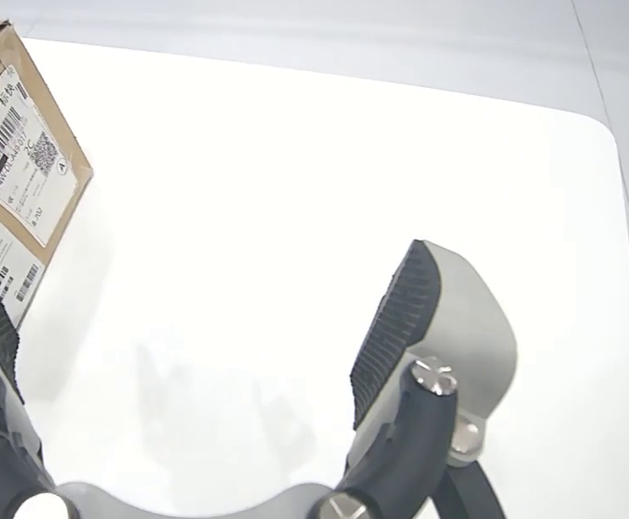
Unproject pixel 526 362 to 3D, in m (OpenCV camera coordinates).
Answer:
(0.146, 0.074, 0.333)

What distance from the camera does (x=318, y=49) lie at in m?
1.372

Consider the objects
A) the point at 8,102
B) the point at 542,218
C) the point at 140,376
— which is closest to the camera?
the point at 8,102

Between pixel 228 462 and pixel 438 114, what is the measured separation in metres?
0.362

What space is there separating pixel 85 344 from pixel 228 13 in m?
1.515

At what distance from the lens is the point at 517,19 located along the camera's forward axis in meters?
1.482

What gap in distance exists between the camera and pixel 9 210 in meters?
0.263

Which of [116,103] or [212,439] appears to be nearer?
[212,439]

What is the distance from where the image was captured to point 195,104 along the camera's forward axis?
0.411 m

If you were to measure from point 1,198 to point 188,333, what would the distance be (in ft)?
0.569

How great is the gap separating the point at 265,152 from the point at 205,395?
0.225 m

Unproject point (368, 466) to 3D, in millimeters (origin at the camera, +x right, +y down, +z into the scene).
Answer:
(8, 34, 73)

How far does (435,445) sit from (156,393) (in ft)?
0.869

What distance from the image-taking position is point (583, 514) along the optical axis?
296 millimetres

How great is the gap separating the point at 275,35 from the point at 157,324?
136.7cm

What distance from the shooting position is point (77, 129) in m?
0.386

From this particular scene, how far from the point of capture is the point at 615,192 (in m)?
0.405

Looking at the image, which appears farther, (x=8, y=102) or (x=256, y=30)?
(x=256, y=30)

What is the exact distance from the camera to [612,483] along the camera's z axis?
305mm

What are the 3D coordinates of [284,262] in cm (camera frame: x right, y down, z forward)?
(-2.7, 0.6, 34.6)

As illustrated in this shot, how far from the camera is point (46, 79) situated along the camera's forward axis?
414 mm

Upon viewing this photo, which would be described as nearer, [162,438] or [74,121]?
[162,438]

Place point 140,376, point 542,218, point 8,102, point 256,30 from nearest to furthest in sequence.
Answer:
point 8,102, point 140,376, point 542,218, point 256,30
